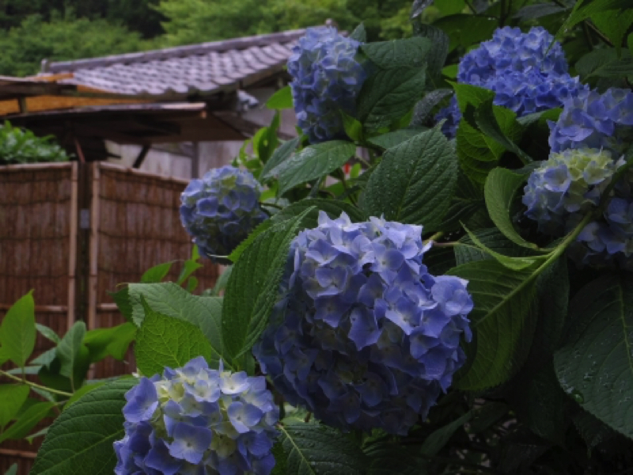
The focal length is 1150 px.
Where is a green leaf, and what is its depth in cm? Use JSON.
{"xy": [256, 286], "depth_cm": 96.7}
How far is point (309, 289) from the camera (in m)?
0.933
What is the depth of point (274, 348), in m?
0.980
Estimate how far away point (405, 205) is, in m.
1.106
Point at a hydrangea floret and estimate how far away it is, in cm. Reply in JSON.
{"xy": [364, 325], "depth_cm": 92.1}
